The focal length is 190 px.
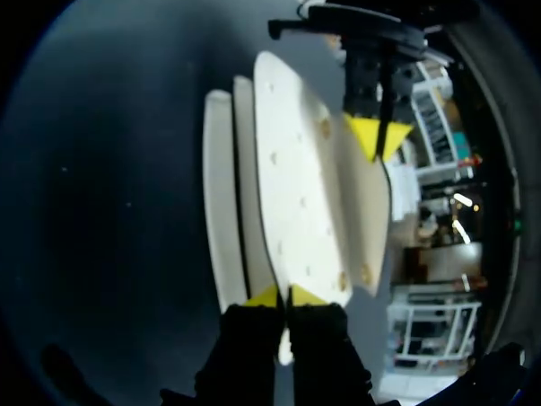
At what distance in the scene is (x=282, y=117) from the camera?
0.131 metres

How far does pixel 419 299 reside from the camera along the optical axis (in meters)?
2.174

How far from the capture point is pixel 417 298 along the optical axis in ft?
7.247

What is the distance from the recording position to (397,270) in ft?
10.786

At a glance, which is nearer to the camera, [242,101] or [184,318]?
[184,318]

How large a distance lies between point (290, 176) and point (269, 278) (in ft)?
0.243

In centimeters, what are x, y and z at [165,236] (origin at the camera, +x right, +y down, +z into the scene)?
(-6.8, 2.1, 10.9)

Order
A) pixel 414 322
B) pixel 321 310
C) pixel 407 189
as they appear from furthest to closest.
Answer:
pixel 414 322 → pixel 407 189 → pixel 321 310

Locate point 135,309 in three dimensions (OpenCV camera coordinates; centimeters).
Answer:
(-8.5, 6.3, 8.3)

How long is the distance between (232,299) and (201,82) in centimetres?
18.6

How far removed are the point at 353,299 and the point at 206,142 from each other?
0.304 m

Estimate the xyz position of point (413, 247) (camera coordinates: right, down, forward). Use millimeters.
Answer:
(3306, 997, 3463)

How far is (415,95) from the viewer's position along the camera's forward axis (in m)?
1.851

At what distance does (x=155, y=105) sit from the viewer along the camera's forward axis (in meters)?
0.113

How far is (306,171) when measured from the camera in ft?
0.475

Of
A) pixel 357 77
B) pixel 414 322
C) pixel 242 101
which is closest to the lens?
pixel 357 77

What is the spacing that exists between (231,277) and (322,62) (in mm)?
486

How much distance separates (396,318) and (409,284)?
2.579 feet

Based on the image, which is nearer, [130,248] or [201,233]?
[130,248]

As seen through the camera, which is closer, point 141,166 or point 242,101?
point 141,166

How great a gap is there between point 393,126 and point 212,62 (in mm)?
179

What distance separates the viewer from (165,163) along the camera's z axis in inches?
4.56

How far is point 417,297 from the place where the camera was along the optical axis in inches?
87.12
